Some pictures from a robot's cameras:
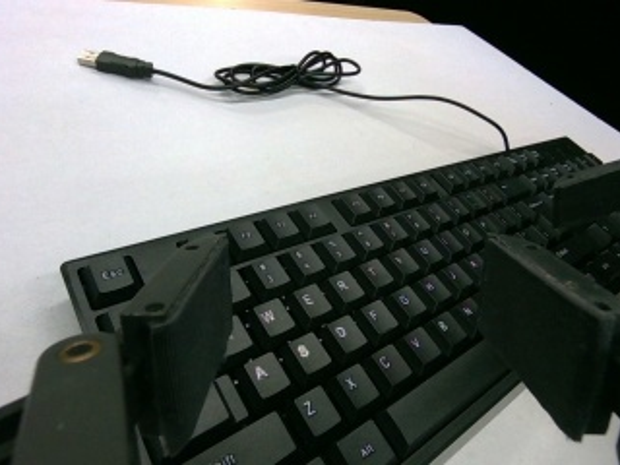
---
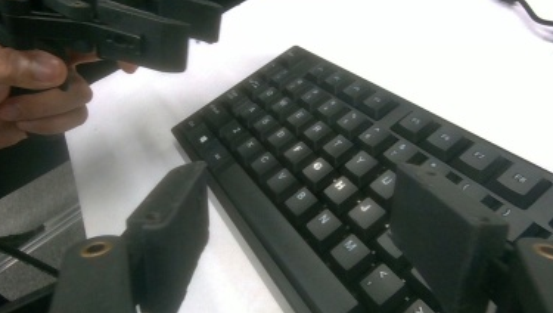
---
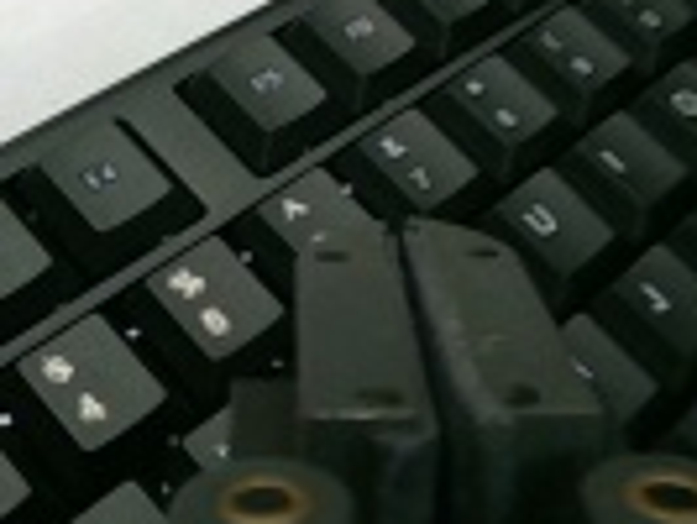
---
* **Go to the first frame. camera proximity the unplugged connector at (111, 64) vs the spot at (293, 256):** The spot at (293, 256)
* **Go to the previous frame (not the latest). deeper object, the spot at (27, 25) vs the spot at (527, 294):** The spot at (27, 25)
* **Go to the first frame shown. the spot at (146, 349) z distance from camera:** 7 cm
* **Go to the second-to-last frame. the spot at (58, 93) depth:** 21 cm
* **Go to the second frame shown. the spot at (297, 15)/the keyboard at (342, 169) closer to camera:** The keyboard at (342, 169)
